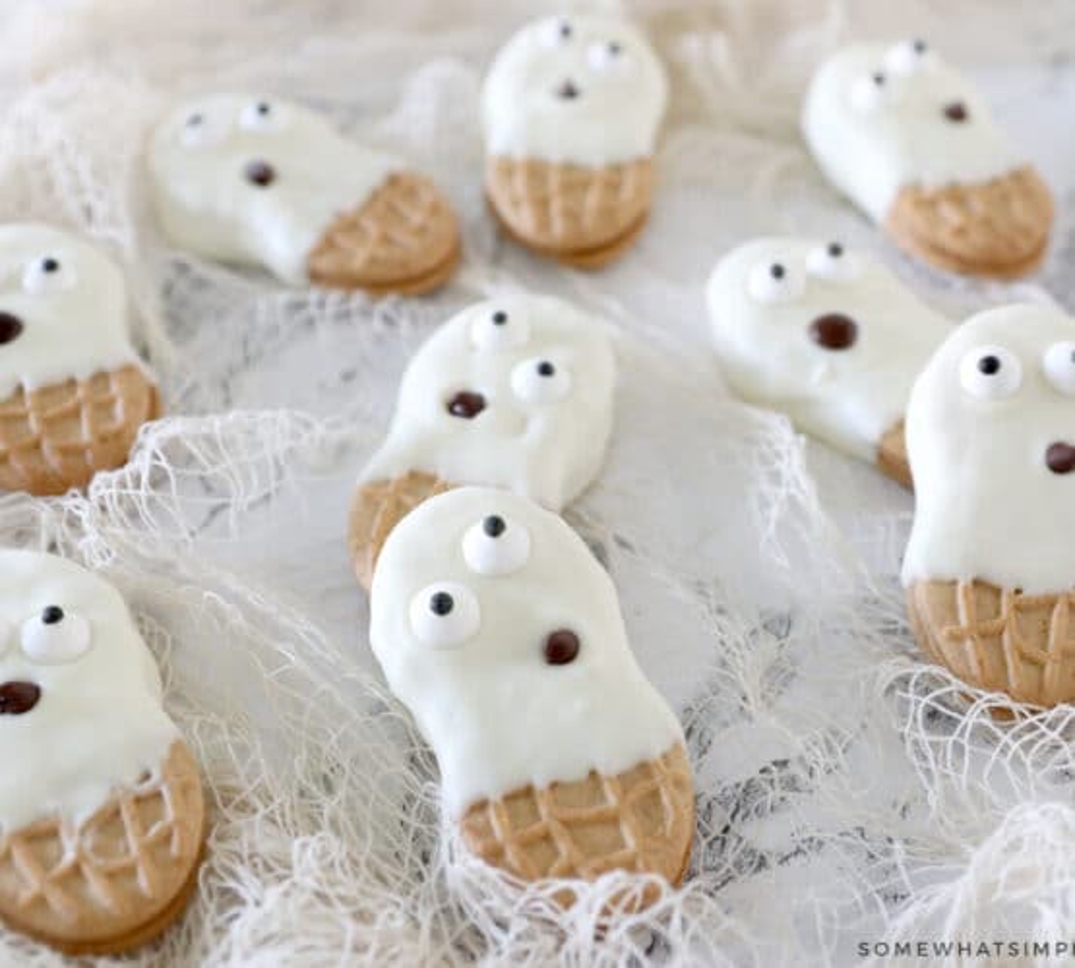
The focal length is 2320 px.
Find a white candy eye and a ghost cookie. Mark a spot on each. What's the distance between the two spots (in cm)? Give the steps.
White candy eye: pixel (444, 614), depth ≈ 31.3 cm
Ghost cookie: pixel (529, 694), depth ≈ 31.2 cm
Difference across the image ≈ 1.6 cm
Depth difference = 31.3 - 31.2 = 0.1 cm
Straight-line distance = √(difference across the image² + depth difference²) = √(1.6² + 0.1²) = 1.6 cm
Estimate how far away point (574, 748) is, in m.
0.31
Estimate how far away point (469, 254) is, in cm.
39.5
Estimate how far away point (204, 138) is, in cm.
39.0
